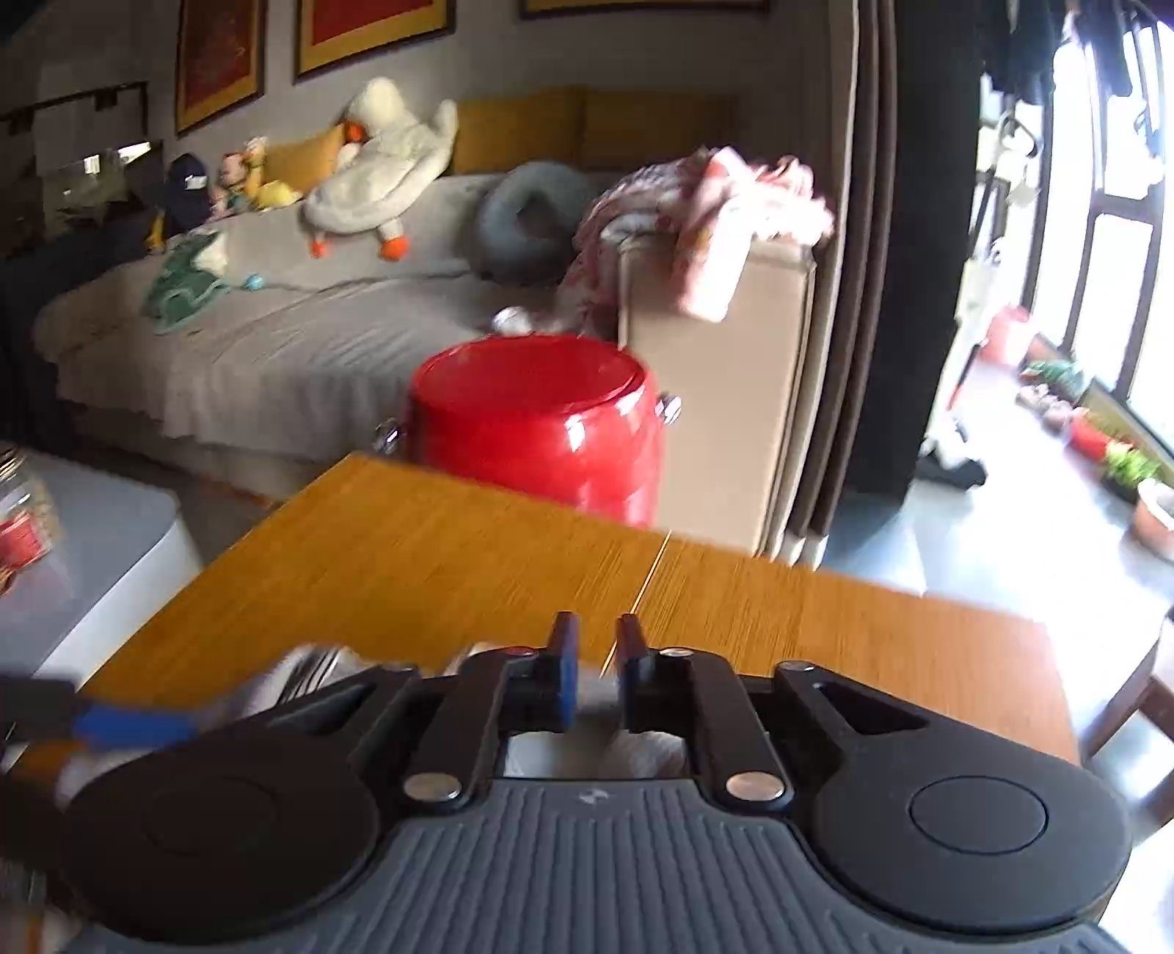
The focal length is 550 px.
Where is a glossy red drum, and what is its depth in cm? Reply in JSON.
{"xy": [560, 419], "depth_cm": 43.6}
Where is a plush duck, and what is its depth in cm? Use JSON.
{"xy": [389, 160], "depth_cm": 129.0}
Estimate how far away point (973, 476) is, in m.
1.351
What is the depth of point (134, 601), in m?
0.484
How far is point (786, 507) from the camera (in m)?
0.923
